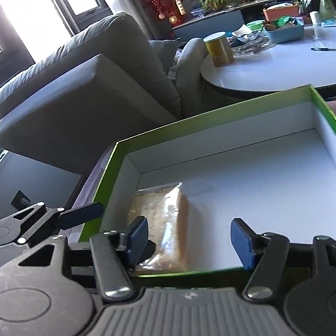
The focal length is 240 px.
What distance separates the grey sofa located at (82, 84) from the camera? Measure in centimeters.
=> ~46.4 cm
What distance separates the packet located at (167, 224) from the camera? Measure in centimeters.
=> ~25.9 cm
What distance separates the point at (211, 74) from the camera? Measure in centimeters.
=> ~82.4 cm
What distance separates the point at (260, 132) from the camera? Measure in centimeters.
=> ~30.6 cm
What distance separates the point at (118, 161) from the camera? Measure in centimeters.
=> ~34.0 cm
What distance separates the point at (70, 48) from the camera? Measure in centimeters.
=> ~52.4 cm
